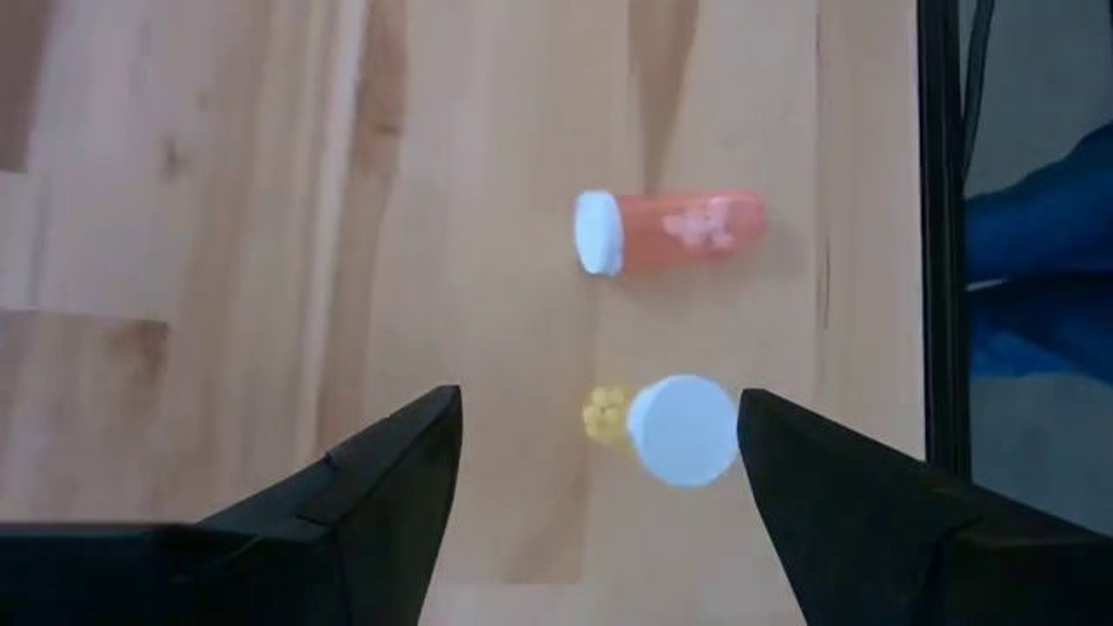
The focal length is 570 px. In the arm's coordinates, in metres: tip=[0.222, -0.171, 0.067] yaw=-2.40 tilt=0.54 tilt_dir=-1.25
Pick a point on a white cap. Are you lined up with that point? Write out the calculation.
White cap: pixel (682, 423)
Where the gripper would land: (530, 408)
Error right in the picture ≈ 0.021 m
Error up in the picture ≈ -0.002 m
Picture right, in the arm's axes = (cos(yaw), sin(yaw)) = (cos(-2.40), sin(-2.40)) = (-0.737, -0.675)
Picture up, in the arm's axes = (-sin(yaw), cos(yaw)) = (0.675, -0.737)
Move = error right × picture right + error up × picture up = 0.021 × (-0.737, -0.675) + (-0.002) × (0.675, -0.737) = (-0.017, -0.013) m
Goal = tip + move = (0.222, -0.171) + (-0.017, -0.013) = (0.205, -0.184) m
Length of the move = √((-0.017)² + (-0.013)²) = 0.021 m
Lined up (within 0.02 m)? 0.021 ≥ 0.02, so no
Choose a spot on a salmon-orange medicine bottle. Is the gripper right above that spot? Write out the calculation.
Salmon-orange medicine bottle: pixel (658, 232)
Where the gripper would land: (530, 408)
Error right in the picture ≈ 0.045 m
Error up in the picture ≈ 0.063 m
Picture right, in the arm's axes = (cos(yaw), sin(yaw)) = (cos(-2.40), sin(-2.40)) = (-0.737, -0.675)
Picture up, in the arm's axes = (-sin(yaw), cos(yaw)) = (0.675, -0.737)
Move = error right × picture right + error up × picture up = 0.045 × (-0.737, -0.675) + 0.063 × (0.675, -0.737) = (0.009, -0.077) m
Goal = tip + move = (0.222, -0.171) + (0.009, -0.077) = (0.231, -0.248) m
Length of the move = √(0.009² + (-0.077)²) = 0.078 m
Lined up (within 0.02 m)? 0.078 ≥ 0.02, so no
